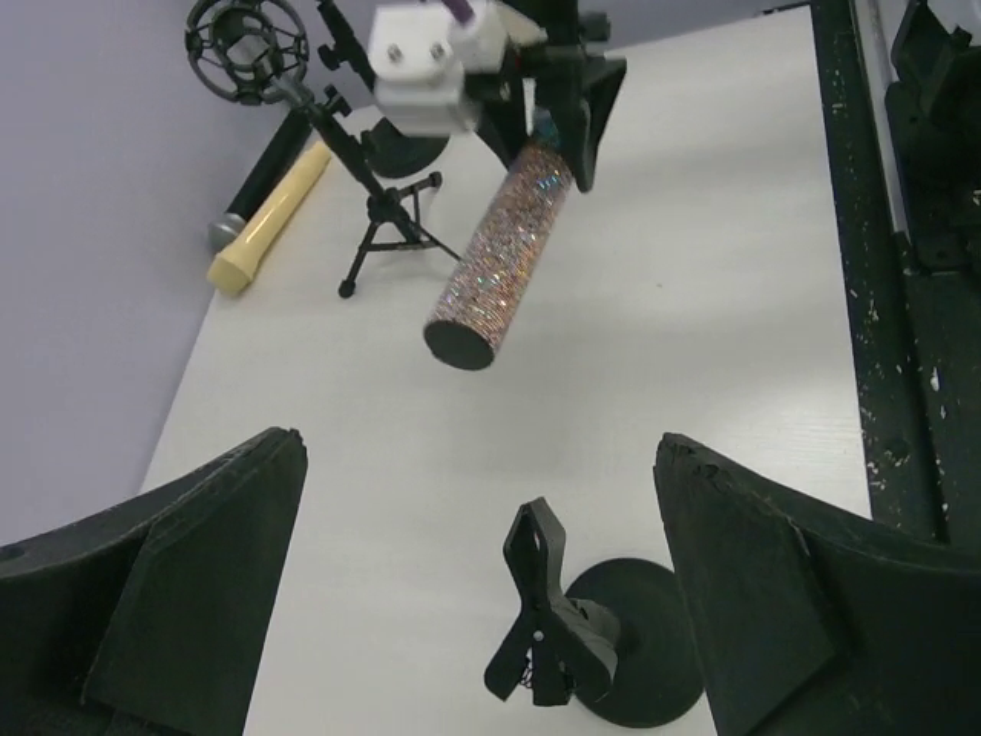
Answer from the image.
claw tip to the microphone distance = 177mm.
distance, fingertips to the spring clip = 118mm.
